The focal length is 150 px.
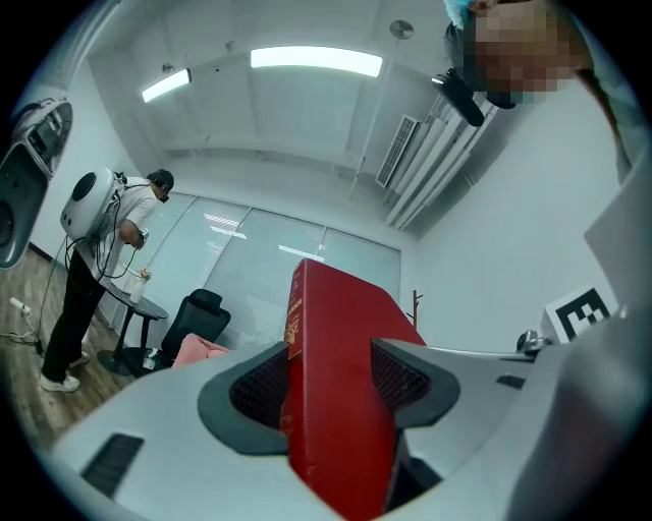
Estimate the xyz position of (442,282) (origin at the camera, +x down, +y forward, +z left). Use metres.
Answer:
(0.211, 1.391, -1.200)

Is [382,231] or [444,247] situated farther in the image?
[382,231]

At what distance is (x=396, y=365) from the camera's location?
6.6 cm

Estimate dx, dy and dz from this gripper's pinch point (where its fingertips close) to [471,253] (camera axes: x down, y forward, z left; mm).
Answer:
(-132, 993, -1297)

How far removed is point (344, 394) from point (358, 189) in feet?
8.837

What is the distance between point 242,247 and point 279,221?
0.579m

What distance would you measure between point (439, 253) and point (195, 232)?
3119 millimetres

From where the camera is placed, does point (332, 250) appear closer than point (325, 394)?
No

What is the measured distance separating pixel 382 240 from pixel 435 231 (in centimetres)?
70.6

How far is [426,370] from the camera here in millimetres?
50

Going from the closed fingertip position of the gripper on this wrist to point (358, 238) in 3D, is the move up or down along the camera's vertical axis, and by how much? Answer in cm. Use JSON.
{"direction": "up", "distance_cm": 36.7}

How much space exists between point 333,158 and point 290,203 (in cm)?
93.6

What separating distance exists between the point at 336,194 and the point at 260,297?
1.818m

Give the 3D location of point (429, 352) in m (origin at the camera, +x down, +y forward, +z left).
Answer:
(0.048, 0.066, -0.053)

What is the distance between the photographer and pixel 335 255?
1.816 m

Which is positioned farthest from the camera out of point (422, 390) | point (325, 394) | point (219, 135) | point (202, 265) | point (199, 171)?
point (199, 171)

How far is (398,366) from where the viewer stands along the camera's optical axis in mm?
65

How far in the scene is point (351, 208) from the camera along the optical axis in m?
2.175

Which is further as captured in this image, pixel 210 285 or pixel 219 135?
pixel 219 135

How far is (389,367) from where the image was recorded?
0.237ft

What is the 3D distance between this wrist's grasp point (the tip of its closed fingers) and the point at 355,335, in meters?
0.014

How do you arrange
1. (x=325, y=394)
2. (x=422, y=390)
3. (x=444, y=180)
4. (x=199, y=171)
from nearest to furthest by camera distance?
(x=422, y=390) < (x=325, y=394) < (x=444, y=180) < (x=199, y=171)

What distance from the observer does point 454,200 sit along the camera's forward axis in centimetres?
142.6

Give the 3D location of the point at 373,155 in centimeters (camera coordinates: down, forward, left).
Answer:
(-156.5, 191.5, -65.1)

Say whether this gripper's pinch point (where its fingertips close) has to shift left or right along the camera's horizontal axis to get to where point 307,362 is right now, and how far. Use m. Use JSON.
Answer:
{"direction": "left", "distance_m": 0.021}

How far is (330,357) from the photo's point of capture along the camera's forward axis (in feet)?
0.307

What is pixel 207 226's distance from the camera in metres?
1.743
